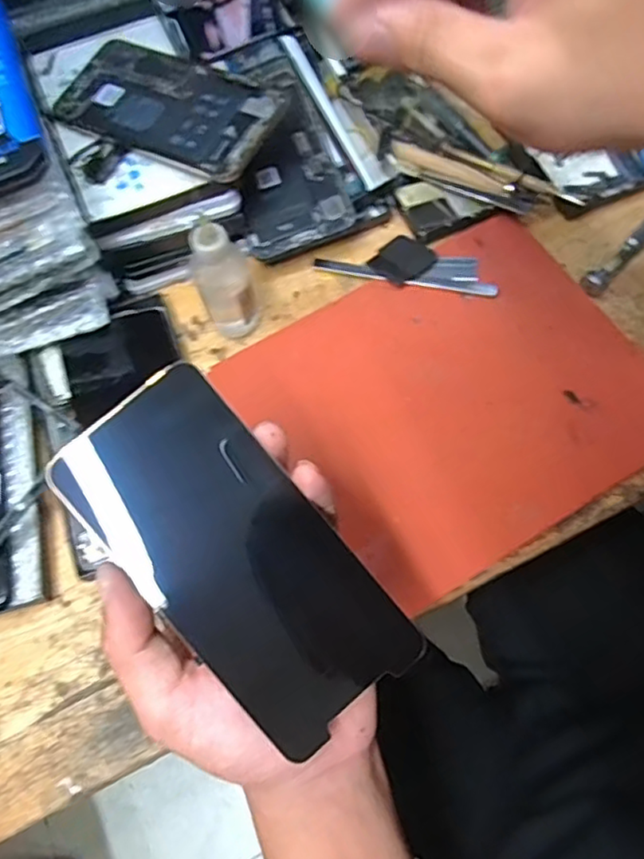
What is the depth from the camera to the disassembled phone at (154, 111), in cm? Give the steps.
Edges: (75, 77), (263, 141)
Actual size across the view ~ 13.2 cm
Size in pixels = sqrt((263 - 75)**2 + (141 - 77)**2) = 199 px
Focal length ~ 610 px
Depth = focal length * actual size / size in pixels = 610 * 13.2 / 199 = 40.5 cm
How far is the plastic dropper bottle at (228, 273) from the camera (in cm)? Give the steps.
Edges: (199, 223), (249, 334)
Actual size across the view ~ 7.5 cm
Size in pixels = sqrt((249 - 199)**2 + (334 - 223)**2) = 122 px
Depth = focal length * actual size / size in pixels = 610 * 7.5 / 122 = 37.5 cm
